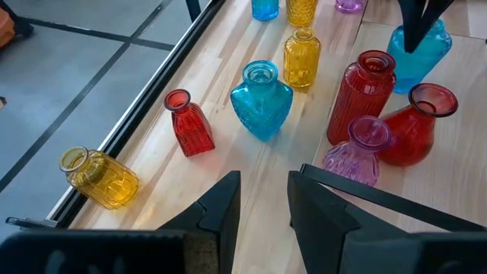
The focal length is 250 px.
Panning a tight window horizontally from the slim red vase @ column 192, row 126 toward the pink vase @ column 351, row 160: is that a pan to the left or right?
right
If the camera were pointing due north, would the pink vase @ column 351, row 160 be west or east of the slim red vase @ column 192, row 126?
east
